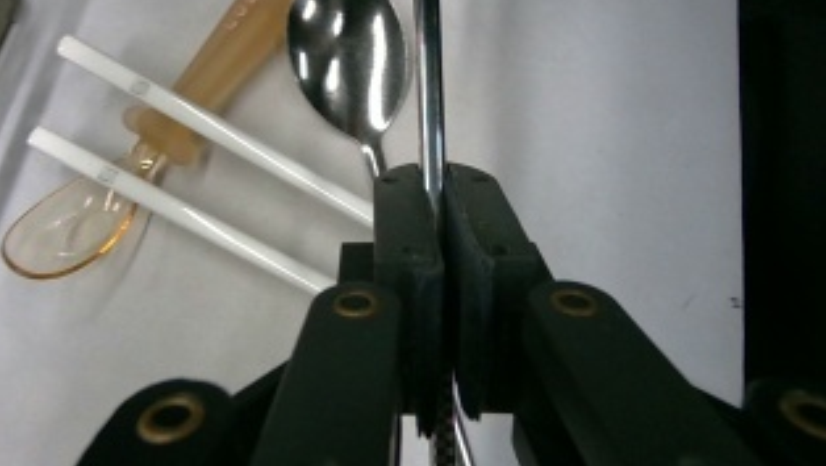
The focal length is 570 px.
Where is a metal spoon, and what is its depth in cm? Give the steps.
Position in the image: (343, 22)
Opposite edges: (306, 94), (403, 52)
Size in the image = sqrt((403 - 306)^2 + (94 - 52)^2) = 106 px
Physical size: about 3.2 cm
Distance from the camera = focal length * physical size / size in the image = 570 * 3.2 / 106 = 17.2 cm
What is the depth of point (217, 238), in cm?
16.1
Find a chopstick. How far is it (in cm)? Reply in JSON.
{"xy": [82, 56], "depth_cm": 17.0}
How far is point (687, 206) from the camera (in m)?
0.161
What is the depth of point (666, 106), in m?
0.172
